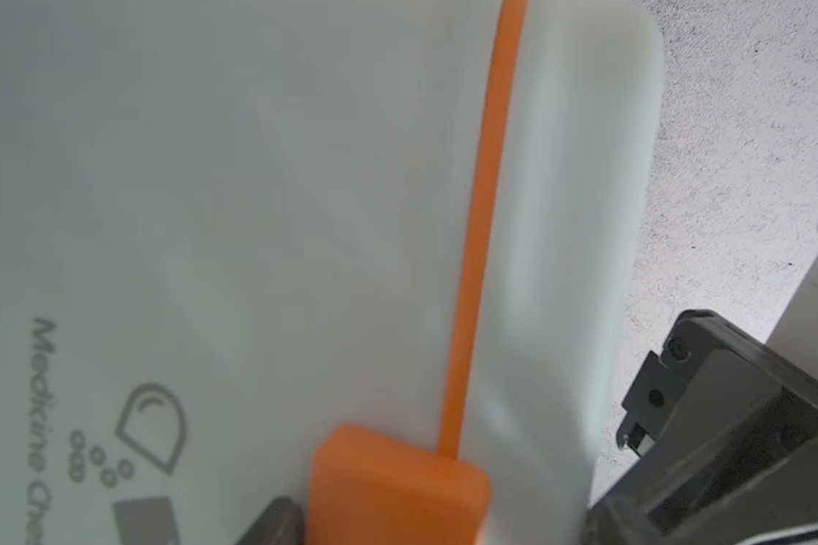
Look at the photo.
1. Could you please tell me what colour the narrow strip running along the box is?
The narrow strip is orange.
2. Report the depth value at the orange latch at x=397, y=532.
77 mm
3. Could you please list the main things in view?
A box marked "Medicine", black gripper parts, a speckled surface
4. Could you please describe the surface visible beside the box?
It is a pale, speckled surface with small dark flecks.
5. Sideways, where's the orange latch at x=397, y=532 compared to the fingertips?
Left 6 mm
